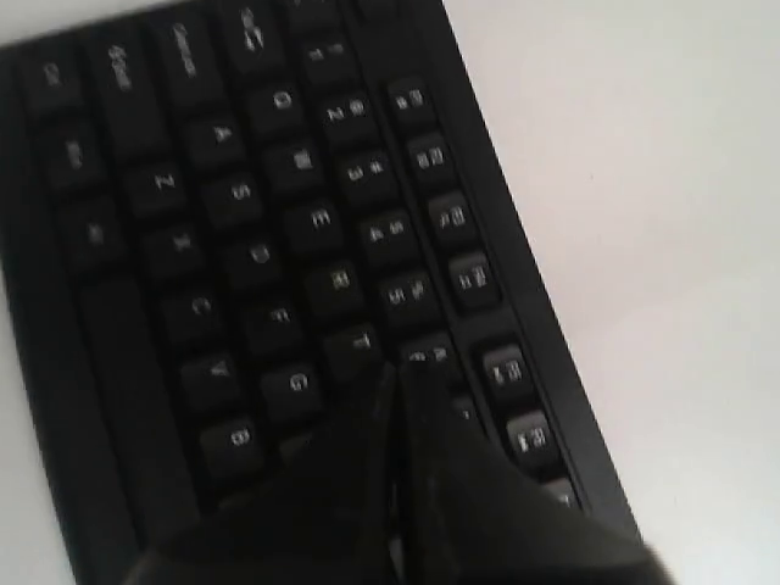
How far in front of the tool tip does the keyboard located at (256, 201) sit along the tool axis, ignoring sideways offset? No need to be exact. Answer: 6 cm.
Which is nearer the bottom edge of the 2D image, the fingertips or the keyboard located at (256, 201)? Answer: The fingertips.
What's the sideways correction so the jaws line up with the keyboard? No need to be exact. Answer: 4 cm to the left.
